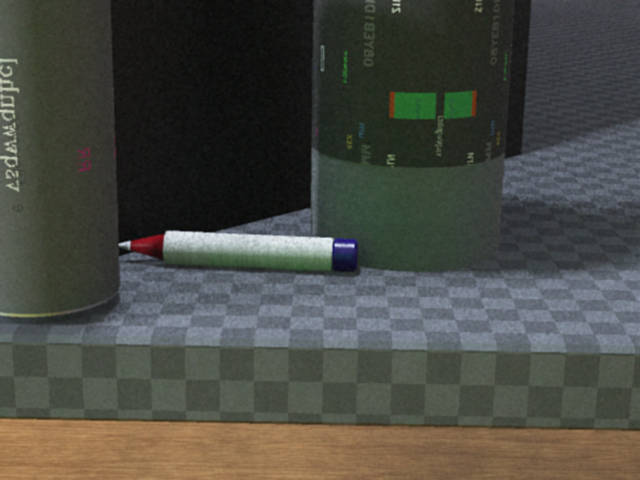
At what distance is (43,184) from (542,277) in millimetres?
186

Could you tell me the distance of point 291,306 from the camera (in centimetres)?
42.0

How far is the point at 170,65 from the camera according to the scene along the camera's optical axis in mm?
467

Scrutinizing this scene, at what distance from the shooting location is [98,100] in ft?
1.28

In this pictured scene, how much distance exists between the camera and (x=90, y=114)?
387mm

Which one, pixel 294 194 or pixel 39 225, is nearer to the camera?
pixel 39 225

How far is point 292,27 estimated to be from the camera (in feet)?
1.67

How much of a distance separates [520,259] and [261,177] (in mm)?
115

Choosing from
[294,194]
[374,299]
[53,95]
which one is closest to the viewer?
[53,95]

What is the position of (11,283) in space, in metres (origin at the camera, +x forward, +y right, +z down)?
(0.392, -0.099, 0.014)

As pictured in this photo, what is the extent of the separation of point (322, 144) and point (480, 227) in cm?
6.8

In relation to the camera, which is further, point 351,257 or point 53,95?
point 351,257

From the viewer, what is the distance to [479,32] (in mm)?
438

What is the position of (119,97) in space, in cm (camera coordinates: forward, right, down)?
(45.4, -7.4, -5.3)

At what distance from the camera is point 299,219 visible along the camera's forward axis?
52.2 cm

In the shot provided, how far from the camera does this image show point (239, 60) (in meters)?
0.49

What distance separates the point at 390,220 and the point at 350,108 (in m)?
0.04
